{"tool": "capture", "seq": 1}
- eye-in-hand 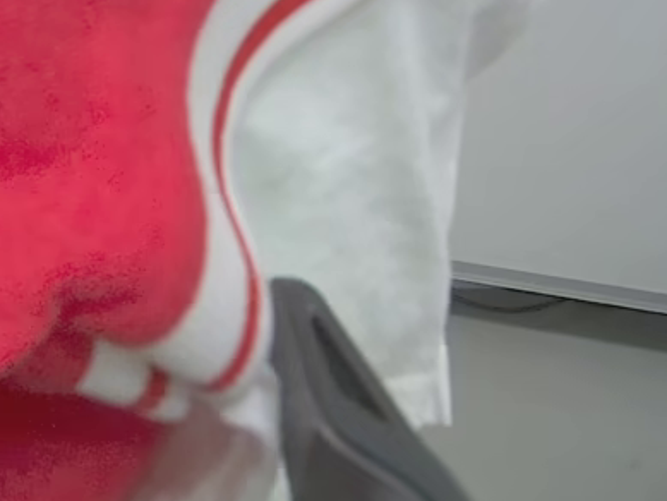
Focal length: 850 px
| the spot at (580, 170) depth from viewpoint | 723mm |
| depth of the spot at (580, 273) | 783mm |
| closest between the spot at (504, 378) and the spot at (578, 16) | the spot at (578, 16) |
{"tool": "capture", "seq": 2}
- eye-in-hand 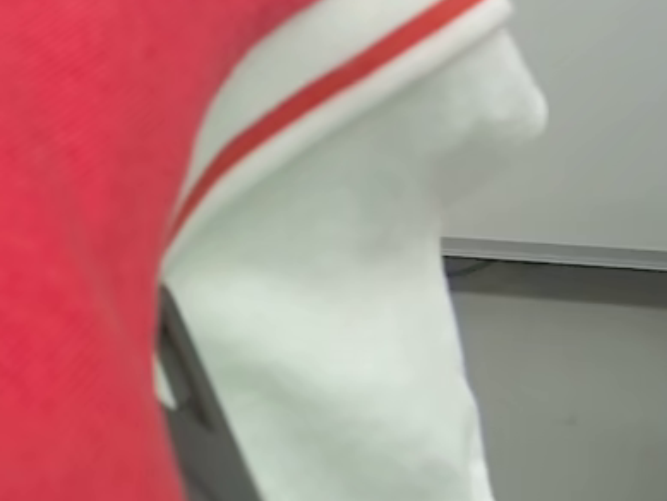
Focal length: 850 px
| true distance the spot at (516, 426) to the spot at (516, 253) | 149mm |
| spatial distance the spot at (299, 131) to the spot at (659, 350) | 743mm |
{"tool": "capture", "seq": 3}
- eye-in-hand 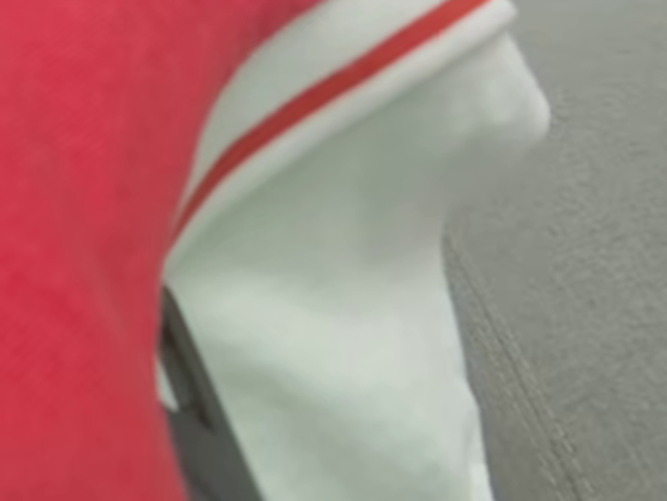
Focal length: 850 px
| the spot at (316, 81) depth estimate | 103mm |
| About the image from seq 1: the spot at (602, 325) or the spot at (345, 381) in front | the spot at (345, 381) |
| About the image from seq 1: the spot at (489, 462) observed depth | 723mm |
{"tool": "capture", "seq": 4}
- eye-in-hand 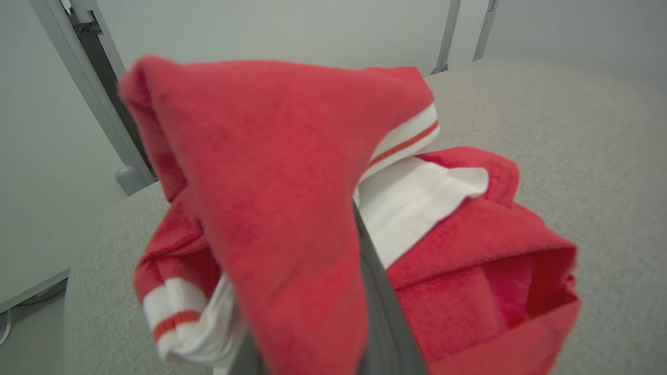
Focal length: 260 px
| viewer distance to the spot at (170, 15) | 422mm |
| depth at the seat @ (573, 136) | 288mm |
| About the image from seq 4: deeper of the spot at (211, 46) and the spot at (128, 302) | the spot at (211, 46) |
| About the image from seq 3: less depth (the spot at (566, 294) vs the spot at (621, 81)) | the spot at (566, 294) |
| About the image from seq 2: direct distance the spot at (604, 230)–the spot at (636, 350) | 110mm |
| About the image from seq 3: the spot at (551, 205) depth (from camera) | 341mm |
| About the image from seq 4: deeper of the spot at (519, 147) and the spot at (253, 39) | the spot at (253, 39) |
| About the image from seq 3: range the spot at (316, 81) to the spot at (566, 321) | 216mm |
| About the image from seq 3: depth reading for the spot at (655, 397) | 273mm |
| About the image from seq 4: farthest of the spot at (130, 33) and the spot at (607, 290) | the spot at (130, 33) |
